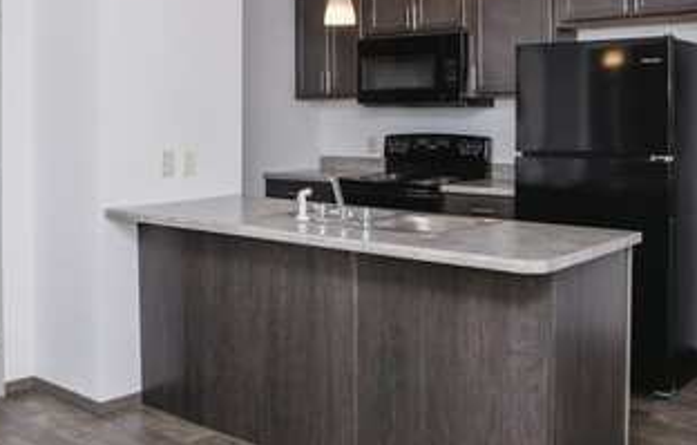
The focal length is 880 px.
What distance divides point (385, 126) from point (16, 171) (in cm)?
263

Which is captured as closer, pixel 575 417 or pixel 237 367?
pixel 575 417

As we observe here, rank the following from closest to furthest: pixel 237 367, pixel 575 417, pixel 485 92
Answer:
pixel 575 417 < pixel 237 367 < pixel 485 92

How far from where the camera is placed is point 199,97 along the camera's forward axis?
13.6 ft

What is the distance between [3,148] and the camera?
3.96 meters

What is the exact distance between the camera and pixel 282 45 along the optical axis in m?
5.77

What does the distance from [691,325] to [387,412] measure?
6.10 feet

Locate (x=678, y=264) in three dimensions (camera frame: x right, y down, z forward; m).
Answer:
(1.42, 0.17, 4.02)

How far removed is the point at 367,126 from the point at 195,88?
2.06 meters

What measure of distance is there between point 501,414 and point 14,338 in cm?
241

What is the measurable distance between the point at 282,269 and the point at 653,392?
1912 mm

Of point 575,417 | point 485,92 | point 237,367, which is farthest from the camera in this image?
point 485,92

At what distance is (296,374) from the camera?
3.31 m

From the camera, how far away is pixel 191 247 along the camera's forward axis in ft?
12.1

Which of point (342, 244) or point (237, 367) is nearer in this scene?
point (342, 244)

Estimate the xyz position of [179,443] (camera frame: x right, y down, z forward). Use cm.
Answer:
(-67, 86, 351)

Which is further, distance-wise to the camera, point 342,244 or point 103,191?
point 103,191

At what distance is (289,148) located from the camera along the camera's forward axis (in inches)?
233

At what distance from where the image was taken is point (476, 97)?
5.11 meters

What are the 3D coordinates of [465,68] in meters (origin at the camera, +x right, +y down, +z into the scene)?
(0.66, -0.89, 5.07)

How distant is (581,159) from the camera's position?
412cm

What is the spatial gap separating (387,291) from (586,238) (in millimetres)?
665

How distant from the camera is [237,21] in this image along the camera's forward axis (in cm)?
429
